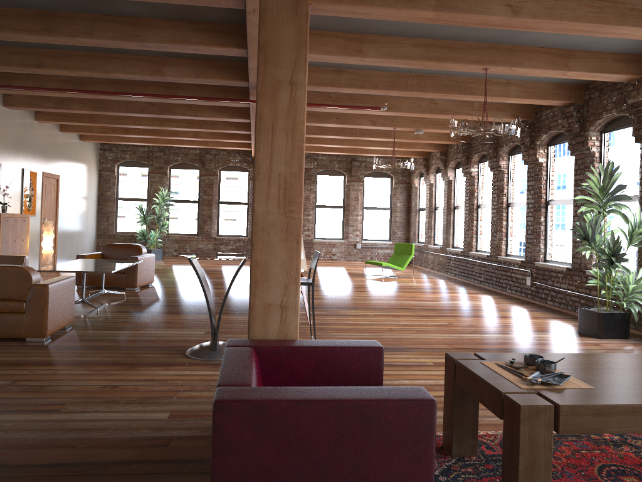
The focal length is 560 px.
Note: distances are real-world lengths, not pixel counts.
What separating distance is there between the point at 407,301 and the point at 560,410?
682 cm

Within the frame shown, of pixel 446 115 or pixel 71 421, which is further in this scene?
pixel 446 115

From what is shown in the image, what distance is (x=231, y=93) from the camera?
898 centimetres

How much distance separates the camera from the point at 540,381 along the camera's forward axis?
2.57 metres

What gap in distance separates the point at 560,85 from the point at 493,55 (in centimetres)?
224

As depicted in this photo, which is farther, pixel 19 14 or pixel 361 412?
pixel 19 14

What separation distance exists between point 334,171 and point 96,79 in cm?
935

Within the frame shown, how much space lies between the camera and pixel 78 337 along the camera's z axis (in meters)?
5.67

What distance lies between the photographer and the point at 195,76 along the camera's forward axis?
7.47 m

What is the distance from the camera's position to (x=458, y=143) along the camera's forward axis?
12.6 metres

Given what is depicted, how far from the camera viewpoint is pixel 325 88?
25.5 ft

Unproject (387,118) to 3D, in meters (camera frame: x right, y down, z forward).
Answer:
(1.28, -1.88, 10.78)

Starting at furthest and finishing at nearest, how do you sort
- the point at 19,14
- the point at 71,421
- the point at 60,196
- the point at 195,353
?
the point at 60,196 > the point at 19,14 > the point at 195,353 > the point at 71,421

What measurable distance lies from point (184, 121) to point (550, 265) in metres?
7.69

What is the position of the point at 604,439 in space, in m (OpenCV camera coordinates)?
(1.70, 1.35, 3.34)

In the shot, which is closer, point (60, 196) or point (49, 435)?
point (49, 435)

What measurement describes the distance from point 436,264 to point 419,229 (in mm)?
2335

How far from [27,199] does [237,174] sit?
6720 mm

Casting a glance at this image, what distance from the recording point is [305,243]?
55.5ft

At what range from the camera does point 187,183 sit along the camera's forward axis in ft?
54.7

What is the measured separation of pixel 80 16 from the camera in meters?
5.89

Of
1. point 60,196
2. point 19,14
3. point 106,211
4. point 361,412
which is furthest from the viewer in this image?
point 106,211

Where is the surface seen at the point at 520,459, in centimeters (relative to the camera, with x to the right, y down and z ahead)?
(81, 99, 227)
